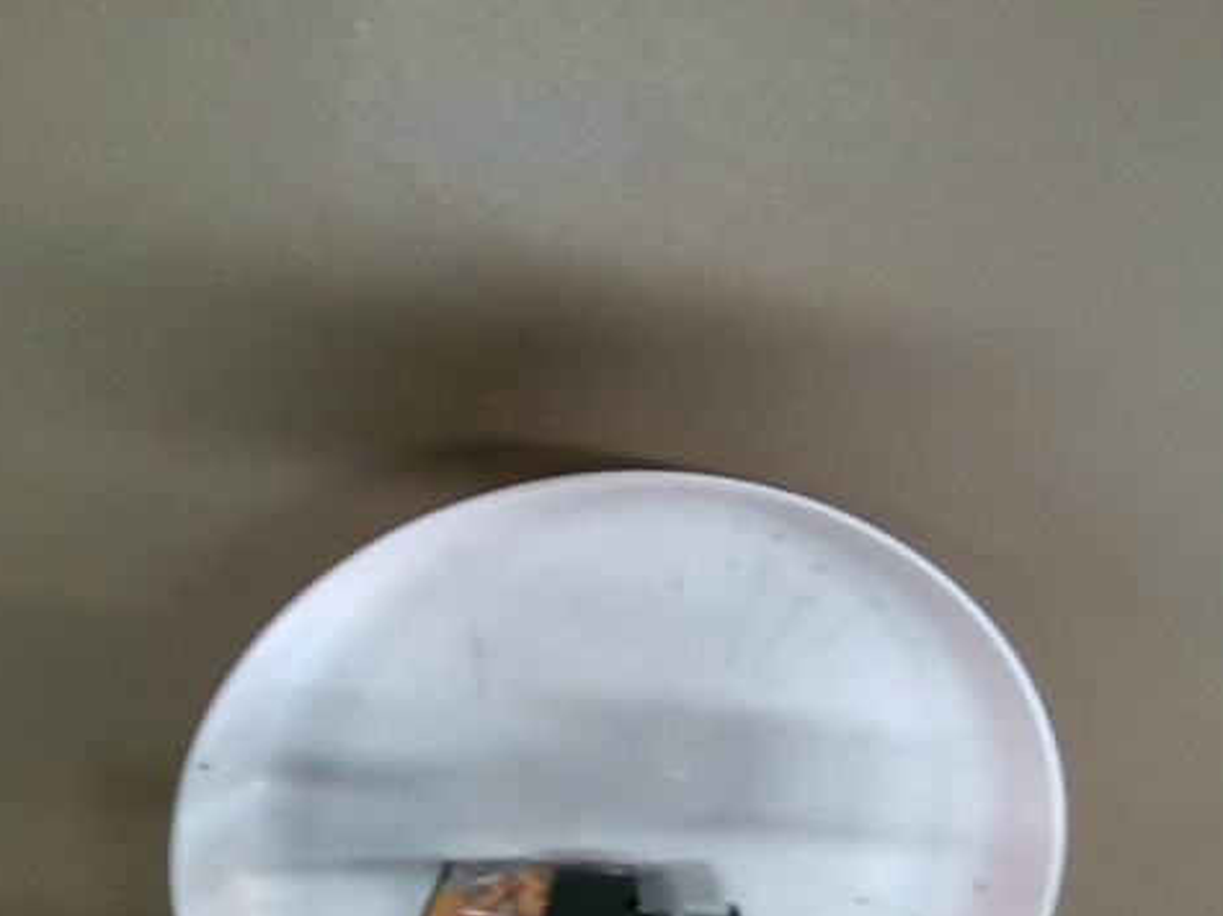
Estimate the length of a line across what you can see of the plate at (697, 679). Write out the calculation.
True span ≈ 18.4 cm
Edges: (174, 842), (1061, 842)
Apparent span = 1061 - 174 = 887 px
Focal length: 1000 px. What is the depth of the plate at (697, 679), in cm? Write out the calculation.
Distance from the camera = focal length * true span / apparent span = 1000 * 18.4 / 887 = 20.7 cm
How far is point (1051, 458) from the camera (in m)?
0.202
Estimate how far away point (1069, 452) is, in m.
0.202
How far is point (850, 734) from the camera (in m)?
0.219
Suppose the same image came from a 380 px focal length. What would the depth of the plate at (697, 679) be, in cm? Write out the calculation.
Distance from the camera = focal length * true span / apparent span = 380 * 18.4 / 887 = 7.9 cm
